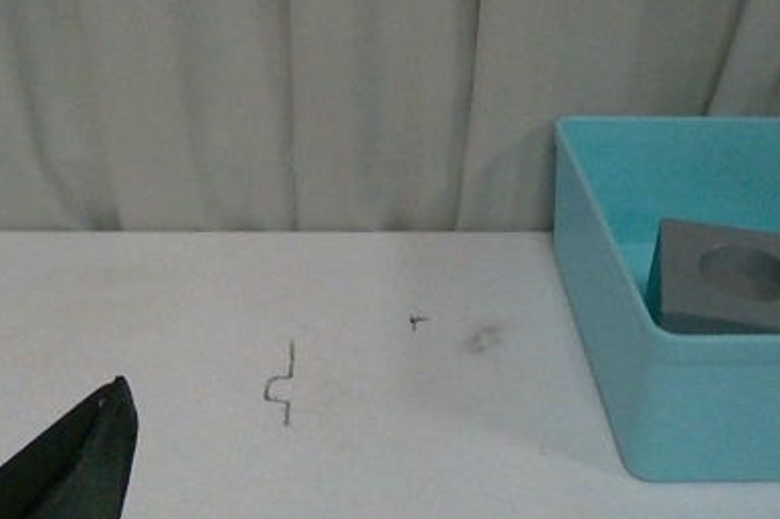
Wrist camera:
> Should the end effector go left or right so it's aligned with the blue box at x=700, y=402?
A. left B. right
B.
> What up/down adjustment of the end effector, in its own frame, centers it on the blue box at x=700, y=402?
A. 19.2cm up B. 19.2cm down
B.
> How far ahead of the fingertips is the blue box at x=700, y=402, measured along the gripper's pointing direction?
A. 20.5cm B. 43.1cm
A.
